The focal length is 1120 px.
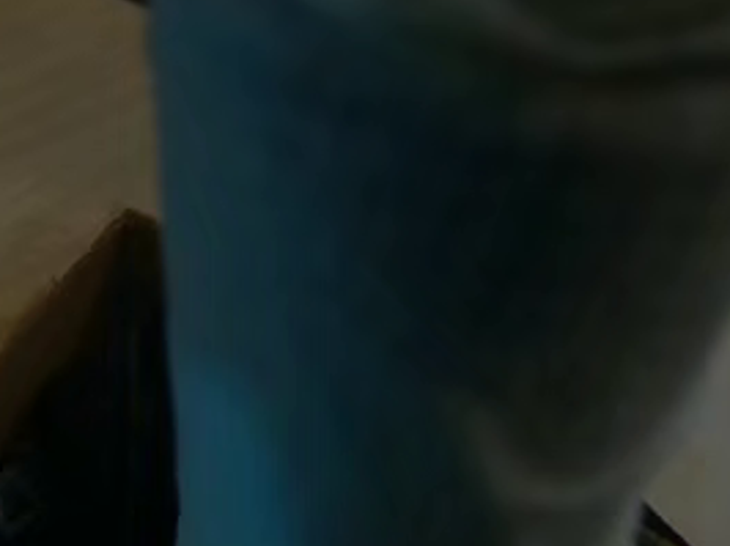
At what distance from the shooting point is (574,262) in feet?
0.28

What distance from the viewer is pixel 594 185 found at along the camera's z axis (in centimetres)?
8.2

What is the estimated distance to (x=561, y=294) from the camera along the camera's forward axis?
0.276 feet

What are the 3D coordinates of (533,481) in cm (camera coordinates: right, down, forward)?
(1.2, 1.5, 8.2)

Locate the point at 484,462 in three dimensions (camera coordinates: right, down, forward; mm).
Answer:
(8, 13, 82)

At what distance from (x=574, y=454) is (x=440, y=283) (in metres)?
0.01

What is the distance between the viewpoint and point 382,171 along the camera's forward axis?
0.08 m

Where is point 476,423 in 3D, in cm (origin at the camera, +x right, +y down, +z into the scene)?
(0.8, 1.1, 8.3)

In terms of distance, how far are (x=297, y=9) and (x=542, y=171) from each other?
0.068ft

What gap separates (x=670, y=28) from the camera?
0.08 meters

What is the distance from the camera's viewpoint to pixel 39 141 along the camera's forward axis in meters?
0.91

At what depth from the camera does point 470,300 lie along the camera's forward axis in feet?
0.27

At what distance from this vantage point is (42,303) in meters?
0.66

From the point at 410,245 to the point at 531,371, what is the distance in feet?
0.04

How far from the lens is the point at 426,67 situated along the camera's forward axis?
78 millimetres
